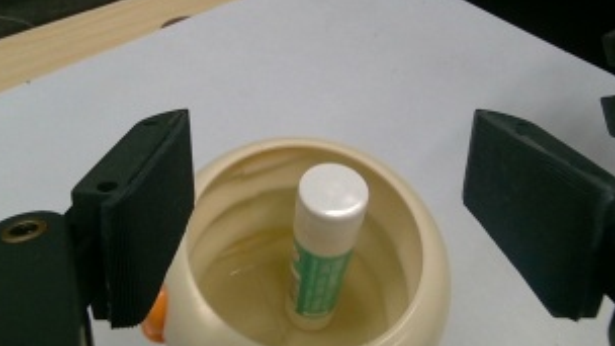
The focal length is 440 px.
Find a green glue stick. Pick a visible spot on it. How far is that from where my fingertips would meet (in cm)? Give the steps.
Where the fingertips would meet: at (339, 165), depth ≈ 11.4 cm
Green glue stick: at (332, 197), depth ≈ 15.4 cm
Ahead = object depth - fingertip depth = 15.4 - 11.4 = 4.0 cm
Right of the fingertips ≈ 0.1 cm
Down from the fingertips ≈ 1.4 cm
Straight-line distance = sqrt(ahead^2 + right^2 + down^2) = sqrt(4.0^2 + 0.1^2 + 1.4^2) = 4.2 cm
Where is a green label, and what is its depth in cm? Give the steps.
Pixel: (318, 272)
Opposite edges: (293, 277), (341, 286)
Apparent span = sqrt((341 - 293)^2 + (286 - 277)^2) = 49 px
Actual span ≈ 2.0 cm
Depth = focal length * actual span / apparent span = 440 * 2.0 / 49 = 18.0 cm
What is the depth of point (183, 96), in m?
0.325
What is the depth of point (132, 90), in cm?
32.4
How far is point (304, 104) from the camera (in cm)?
33.2
